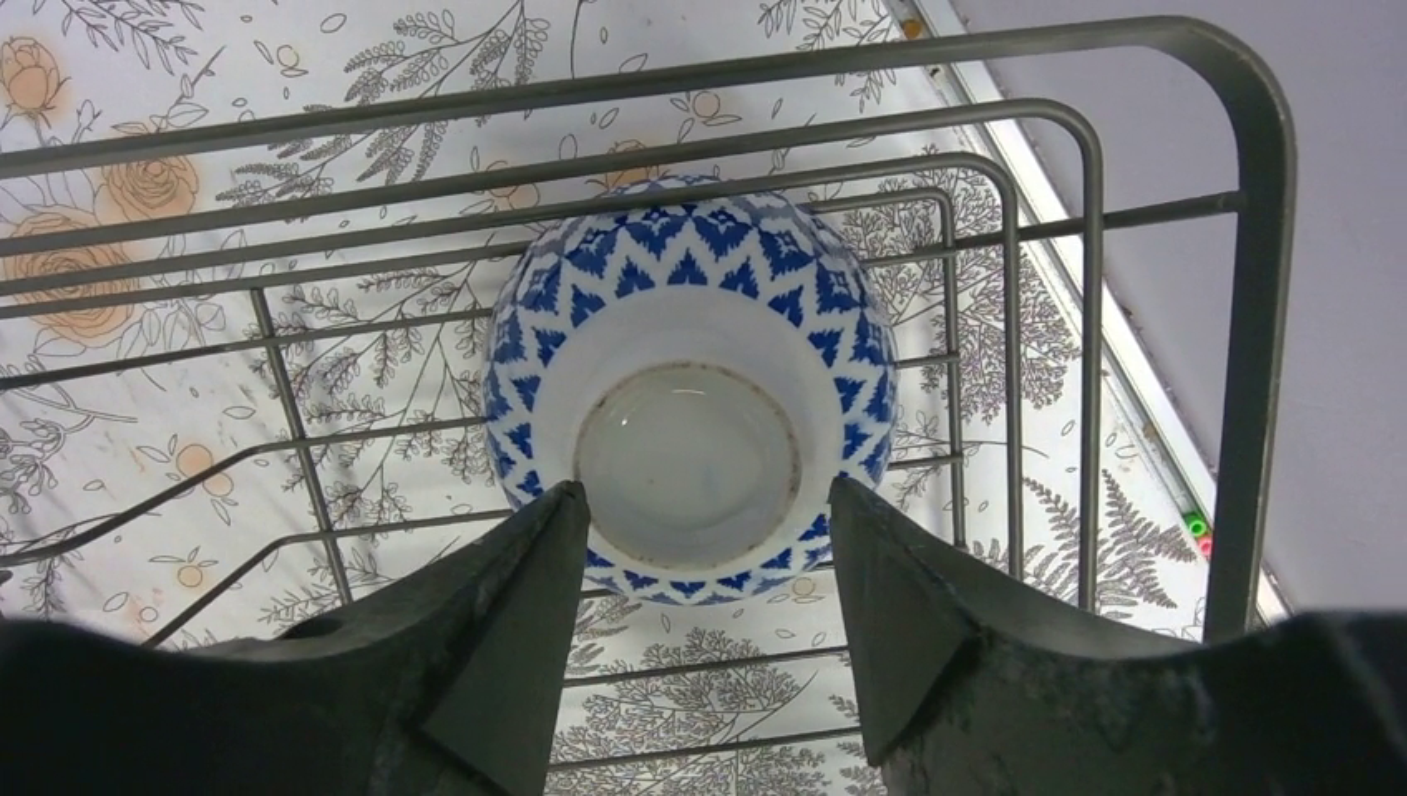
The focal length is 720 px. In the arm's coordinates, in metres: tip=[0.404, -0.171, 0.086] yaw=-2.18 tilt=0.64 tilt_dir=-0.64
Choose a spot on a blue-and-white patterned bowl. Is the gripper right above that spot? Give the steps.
Blue-and-white patterned bowl: at (691, 372)
Going straight down, the gripper lands at: (706, 494)
Gap right in the image ≈ -0.003 m
Gap up in the image ≈ 0.025 m
Image right, in the arm's axes = (cos(yaw), sin(yaw)) = (cos(-2.18), sin(-2.18)) = (-0.572, -0.820)
Image up, in the arm's axes = (-sin(yaw), cos(yaw)) = (0.820, -0.572)
Move = gap right × image right + gap up × image up = -0.003 × (-0.572, -0.820) + 0.025 × (0.820, -0.572) = (0.022, -0.012) m
Target = tip + move = (0.404, -0.171) + (0.022, -0.012) = (0.426, -0.183) m
Length of the move = √(0.022² + (-0.012)²) = 0.025 m
Lined up (within 0.02 m)? 0.025 ≥ 0.02, so no
